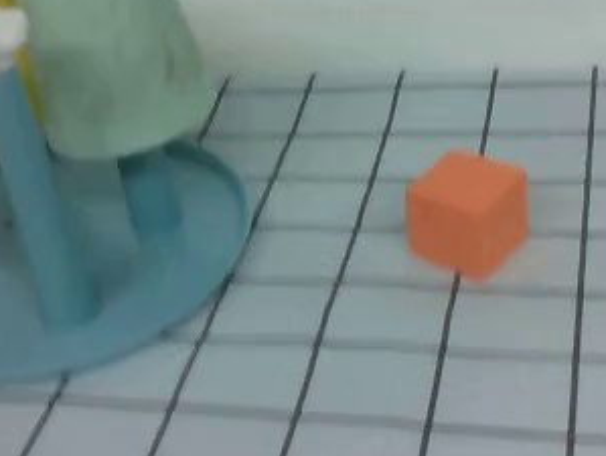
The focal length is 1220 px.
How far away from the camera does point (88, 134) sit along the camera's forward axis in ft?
1.64

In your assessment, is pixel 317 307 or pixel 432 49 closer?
pixel 317 307

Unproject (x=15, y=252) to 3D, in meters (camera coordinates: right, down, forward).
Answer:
(-0.129, 0.011, 0.542)

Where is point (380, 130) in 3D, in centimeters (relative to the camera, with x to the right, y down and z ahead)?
(3.7, -4.7, 59.0)

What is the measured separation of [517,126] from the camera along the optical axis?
577 mm

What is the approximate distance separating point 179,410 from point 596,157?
0.22 metres

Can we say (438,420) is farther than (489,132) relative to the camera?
No

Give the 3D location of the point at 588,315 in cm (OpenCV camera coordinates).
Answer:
(10.7, 3.3, 47.1)

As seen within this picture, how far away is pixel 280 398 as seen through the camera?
0.46 meters

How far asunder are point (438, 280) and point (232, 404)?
101 mm

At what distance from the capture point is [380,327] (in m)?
0.48

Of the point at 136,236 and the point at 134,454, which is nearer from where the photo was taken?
the point at 134,454

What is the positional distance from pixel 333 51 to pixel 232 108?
0.202 ft

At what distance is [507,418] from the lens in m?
0.43

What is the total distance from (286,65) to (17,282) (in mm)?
199

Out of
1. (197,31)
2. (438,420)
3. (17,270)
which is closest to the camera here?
(438,420)

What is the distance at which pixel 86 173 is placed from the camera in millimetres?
586

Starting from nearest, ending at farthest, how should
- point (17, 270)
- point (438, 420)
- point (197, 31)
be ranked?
1. point (438, 420)
2. point (17, 270)
3. point (197, 31)

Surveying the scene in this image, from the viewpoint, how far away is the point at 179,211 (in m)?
0.55

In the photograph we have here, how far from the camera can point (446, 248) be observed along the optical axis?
499 mm

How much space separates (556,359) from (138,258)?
0.18 metres

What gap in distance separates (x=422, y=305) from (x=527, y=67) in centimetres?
18.3

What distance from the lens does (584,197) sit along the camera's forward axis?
529mm
